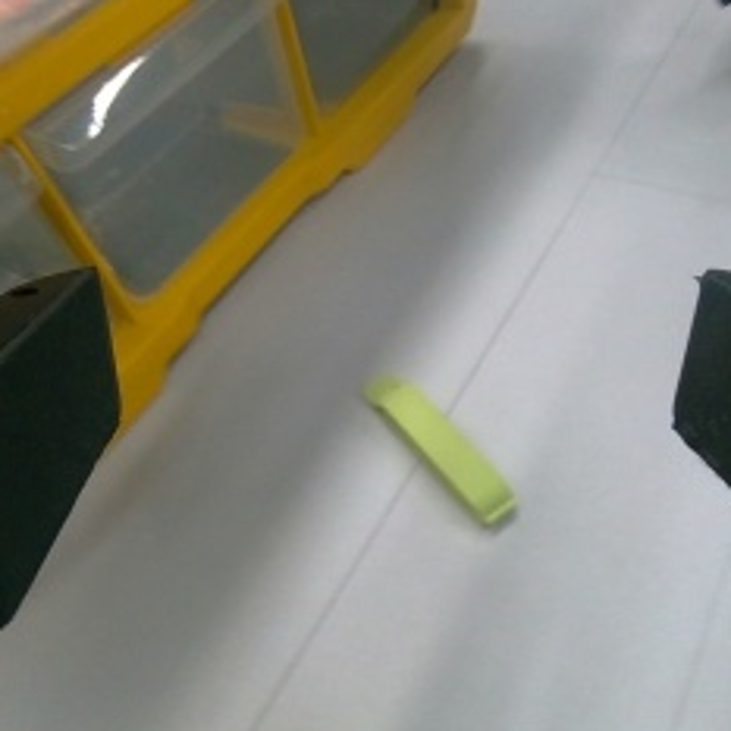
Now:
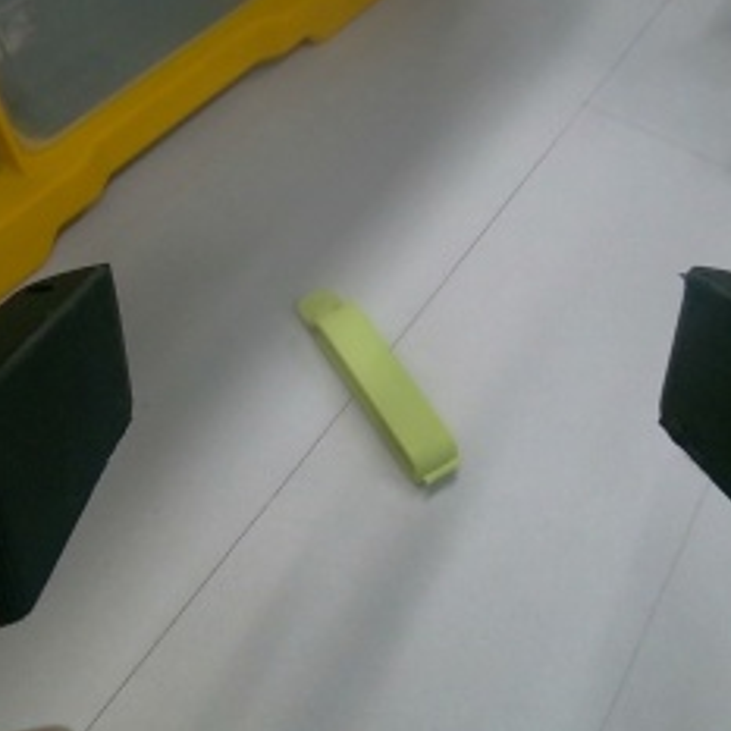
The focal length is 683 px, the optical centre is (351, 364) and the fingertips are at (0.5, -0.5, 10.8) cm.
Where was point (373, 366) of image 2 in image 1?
[430, 432]
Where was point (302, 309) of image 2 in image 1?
[367, 393]
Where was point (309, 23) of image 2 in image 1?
[345, 157]
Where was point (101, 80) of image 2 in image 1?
[184, 239]
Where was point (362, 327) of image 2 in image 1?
[419, 400]
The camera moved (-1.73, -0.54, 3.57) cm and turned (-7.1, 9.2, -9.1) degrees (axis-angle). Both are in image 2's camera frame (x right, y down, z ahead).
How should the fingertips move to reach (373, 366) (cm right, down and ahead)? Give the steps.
In image 1: (430, 432)
Lens distortion: small
Without the rotation = (430, 432) rotated by (7.1, -9.2, 9.1) degrees = (315, 350)
Disparity in x = 315 - 373 = -58 px
Pixels from centre = 315 - 351 = -36 px
Depth = (focal length * move right - pixels from centre * move ahead) / disparity = (683 * (-1.73) - (-36) * 3.57) / (-58) = (-1181.59 - (-128.52)) / (-58) = -1053.07 / (-58) = 18.2 cm
Right of the camera = (x - centre x) * depth / focal length = (373 - 351) * 18.2 / 683 = 0.6 cm
Down from the camera = (y - centre y) * depth / focal length = (366 - 364) * 18.2 / 683 = 0.1 cm
From the fingertips = (right, down, depth) - fingertips = (0.6, 0.1, 18.2) - (0.5, -0.5, 10.8) = (0.1, 0.6, 7.4) cm
If I closed now, would that point be between the fingertips? no
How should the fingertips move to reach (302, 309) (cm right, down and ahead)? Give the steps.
In image 1: (367, 393)
Lens distortion: small
Without the rotation = (367, 393) rotated by (7.1, -9.2, 9.1) degrees = (259, 302)
Disparity in x = 259 - 302 = -43 px
Pixels from centre = 259 - 351 = -92 px
Depth = (focal length * move right - pixels from centre * move ahead) / disparity = (683 * (-1.73) - (-92) * 3.57) / (-43) = (-1181.59 - (-328.44)) / (-43) = -853.15 / (-43) = 19.8 cm
Right of the camera = (x - centre x) * depth / focal length = (302 - 351) * 19.8 / 683 = -1.4 cm
Down from the camera = (y - centre y) * depth / focal length = (309 - 364) * 19.8 / 683 = -1.6 cm
From the fingertips = (right, down, depth) - fingertips = (-1.4, -1.6, 19.8) - (0.5, -0.5, 10.8) = (-1.9, -1.1, 9.0) cm
If I closed now, would that point be between the fingertips? no
